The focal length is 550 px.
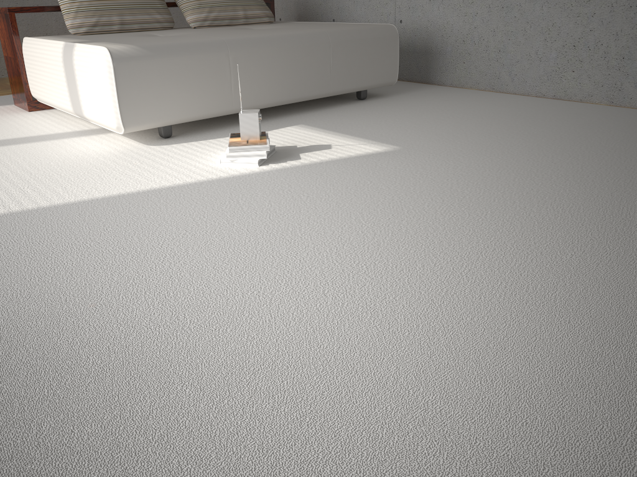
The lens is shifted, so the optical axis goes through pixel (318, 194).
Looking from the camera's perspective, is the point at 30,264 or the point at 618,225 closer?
the point at 30,264

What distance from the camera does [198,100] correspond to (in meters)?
3.05

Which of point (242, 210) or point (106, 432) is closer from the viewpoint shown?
point (106, 432)

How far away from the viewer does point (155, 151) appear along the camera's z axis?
2.83m

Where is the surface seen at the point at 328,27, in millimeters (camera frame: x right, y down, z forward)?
(68, -1189, 3896)

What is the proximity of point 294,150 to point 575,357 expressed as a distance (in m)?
1.83

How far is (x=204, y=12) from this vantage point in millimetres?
4227

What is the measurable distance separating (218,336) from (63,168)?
1.71m

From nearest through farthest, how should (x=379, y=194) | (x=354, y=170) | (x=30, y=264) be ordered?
(x=30, y=264), (x=379, y=194), (x=354, y=170)

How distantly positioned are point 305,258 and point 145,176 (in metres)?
1.12

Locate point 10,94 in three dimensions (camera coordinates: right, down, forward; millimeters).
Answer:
(-2681, -877, 4793)

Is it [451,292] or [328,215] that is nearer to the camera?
[451,292]

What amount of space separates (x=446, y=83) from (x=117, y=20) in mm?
2578

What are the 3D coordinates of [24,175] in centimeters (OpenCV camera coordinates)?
(-133, -9, 249)

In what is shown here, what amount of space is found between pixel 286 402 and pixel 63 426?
409 millimetres

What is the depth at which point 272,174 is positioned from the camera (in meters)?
2.39

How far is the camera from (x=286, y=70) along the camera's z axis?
3.40 m

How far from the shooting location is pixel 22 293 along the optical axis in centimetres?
147

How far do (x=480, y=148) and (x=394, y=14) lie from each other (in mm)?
2455

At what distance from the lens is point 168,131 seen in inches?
121

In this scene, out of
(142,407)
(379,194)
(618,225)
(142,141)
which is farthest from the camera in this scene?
(142,141)

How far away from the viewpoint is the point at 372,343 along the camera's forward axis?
3.99 ft

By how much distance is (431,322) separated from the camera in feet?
4.23
